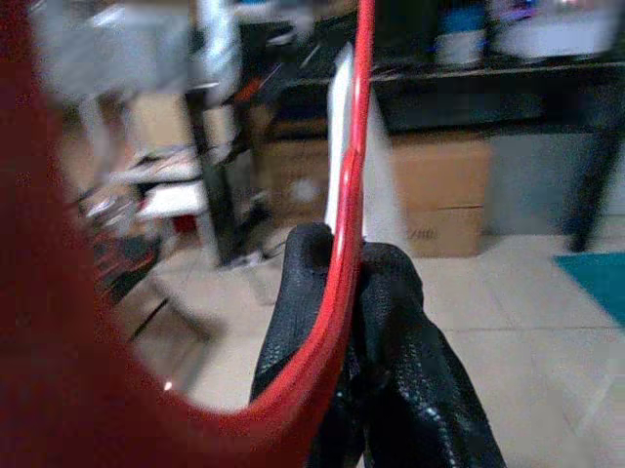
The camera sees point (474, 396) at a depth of 69 millimetres.
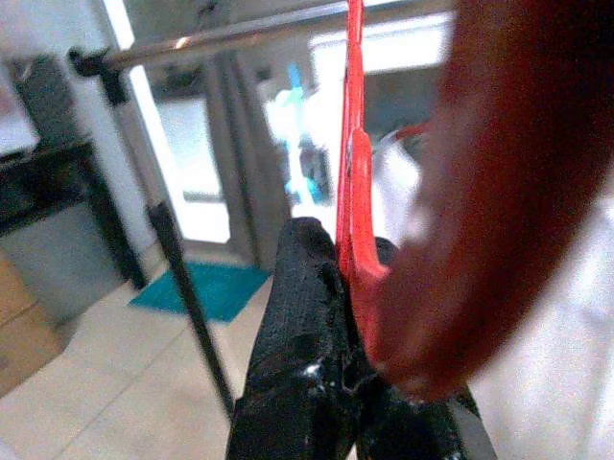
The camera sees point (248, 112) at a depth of 1203 millimetres.
